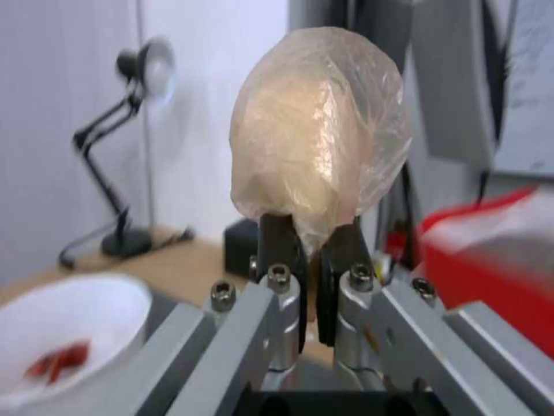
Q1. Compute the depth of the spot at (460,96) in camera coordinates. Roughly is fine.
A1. 135 centimeters

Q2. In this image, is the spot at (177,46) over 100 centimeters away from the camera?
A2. Nope

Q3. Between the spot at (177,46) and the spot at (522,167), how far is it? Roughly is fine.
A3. 235 centimeters

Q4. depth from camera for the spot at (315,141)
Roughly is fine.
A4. 12 centimeters

